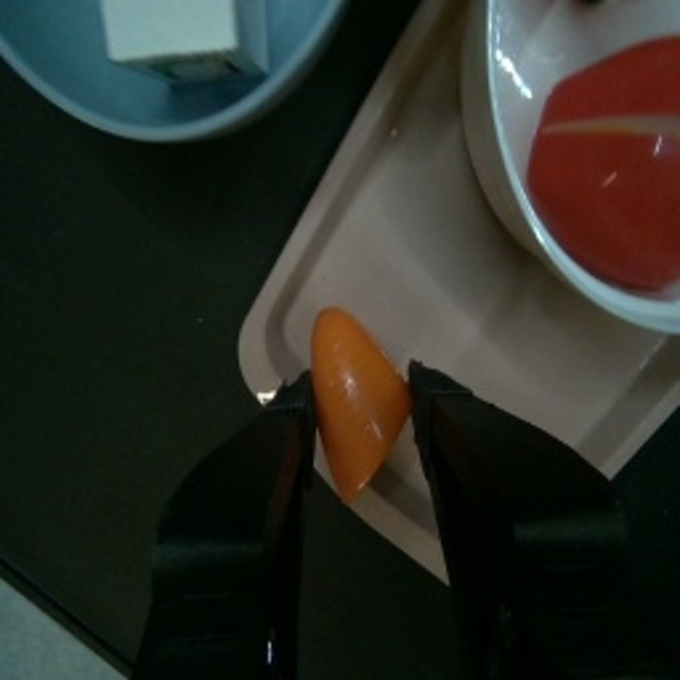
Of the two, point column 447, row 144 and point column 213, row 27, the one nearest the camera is point column 213, row 27.
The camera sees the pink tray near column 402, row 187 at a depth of 166 mm.
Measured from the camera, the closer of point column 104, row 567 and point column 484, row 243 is point column 484, row 243.
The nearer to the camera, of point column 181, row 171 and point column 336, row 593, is point column 181, row 171.
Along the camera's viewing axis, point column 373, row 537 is 200 mm out.
